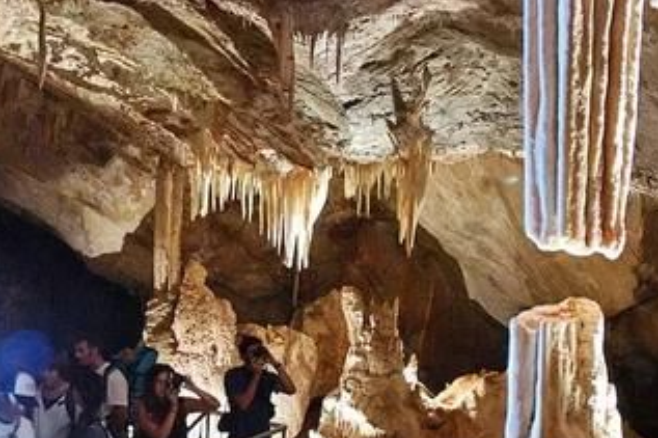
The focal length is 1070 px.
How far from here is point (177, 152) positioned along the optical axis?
31.8ft

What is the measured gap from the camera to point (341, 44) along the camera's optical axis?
680 cm

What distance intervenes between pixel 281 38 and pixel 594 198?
3.04 metres

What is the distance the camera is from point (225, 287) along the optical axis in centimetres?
1341

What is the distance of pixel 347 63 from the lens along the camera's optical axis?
7288 mm

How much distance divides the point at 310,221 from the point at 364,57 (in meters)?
2.51

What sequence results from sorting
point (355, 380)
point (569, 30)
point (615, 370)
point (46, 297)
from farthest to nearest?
point (46, 297), point (615, 370), point (355, 380), point (569, 30)

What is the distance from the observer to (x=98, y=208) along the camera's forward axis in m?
11.3

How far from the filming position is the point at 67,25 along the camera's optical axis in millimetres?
7401

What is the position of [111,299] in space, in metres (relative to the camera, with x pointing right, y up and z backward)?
(-3.13, -1.16, -15.14)

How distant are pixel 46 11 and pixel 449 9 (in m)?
2.67

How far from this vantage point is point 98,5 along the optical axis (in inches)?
273

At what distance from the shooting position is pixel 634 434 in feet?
32.1

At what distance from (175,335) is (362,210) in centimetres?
348

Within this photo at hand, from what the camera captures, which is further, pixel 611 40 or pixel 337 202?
pixel 337 202

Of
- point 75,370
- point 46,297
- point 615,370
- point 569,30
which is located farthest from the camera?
point 46,297

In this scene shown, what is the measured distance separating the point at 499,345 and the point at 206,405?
769 cm

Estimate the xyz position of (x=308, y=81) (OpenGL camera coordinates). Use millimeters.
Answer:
(-152, 959, -7603)

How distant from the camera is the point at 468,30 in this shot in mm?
6823

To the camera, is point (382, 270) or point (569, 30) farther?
point (382, 270)

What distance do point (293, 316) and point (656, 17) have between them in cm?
743

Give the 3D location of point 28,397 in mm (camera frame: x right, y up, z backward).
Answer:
(-1563, -928, -5423)

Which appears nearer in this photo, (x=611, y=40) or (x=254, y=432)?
(x=611, y=40)
